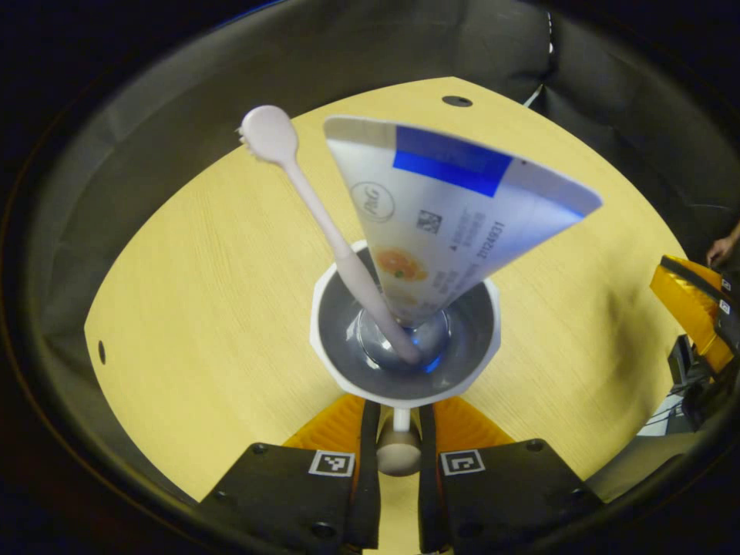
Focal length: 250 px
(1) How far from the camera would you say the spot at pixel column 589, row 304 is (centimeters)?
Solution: 18.4
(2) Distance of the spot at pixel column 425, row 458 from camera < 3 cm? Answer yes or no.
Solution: No.
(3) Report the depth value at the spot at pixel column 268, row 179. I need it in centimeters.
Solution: 29.8
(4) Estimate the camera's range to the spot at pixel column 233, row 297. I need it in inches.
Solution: 9.5
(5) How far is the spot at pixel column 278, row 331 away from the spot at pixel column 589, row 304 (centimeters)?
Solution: 32.2
